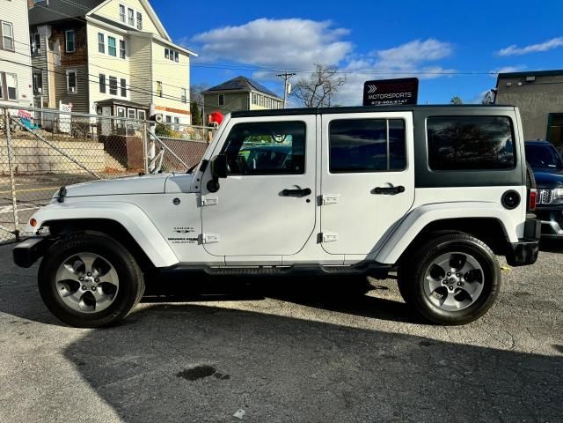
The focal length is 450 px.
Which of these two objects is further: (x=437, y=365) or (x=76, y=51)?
(x=76, y=51)

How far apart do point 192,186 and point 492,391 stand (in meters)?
2.83

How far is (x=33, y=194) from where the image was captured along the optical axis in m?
13.1

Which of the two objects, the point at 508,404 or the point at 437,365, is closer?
the point at 508,404

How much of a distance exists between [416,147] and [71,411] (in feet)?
10.8

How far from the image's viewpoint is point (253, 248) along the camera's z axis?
4.05m

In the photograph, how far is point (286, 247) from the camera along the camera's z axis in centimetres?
404

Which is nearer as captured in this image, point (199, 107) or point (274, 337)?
point (274, 337)

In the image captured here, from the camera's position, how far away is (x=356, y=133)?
3.99 m

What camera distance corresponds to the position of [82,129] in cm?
2252

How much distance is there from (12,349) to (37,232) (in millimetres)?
1027

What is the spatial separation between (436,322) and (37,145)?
18.0 m

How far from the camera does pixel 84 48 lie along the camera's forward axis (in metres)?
32.2

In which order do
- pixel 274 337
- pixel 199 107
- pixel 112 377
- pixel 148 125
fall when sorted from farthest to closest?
pixel 199 107, pixel 148 125, pixel 274 337, pixel 112 377

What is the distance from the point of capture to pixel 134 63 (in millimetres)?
36562

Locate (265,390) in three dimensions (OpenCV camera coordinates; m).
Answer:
(-0.11, 1.20, 3.00)

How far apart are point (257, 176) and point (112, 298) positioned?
1698 millimetres

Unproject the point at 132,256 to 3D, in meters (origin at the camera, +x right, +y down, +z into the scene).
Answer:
(-1.34, 0.41, 4.01)

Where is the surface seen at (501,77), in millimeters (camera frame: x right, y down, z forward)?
(9249, -5631, 18750)

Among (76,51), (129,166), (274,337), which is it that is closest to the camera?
(274,337)

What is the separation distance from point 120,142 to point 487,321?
68.5 feet

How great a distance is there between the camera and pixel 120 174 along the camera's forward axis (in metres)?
17.3

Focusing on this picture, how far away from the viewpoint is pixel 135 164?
22.1 meters
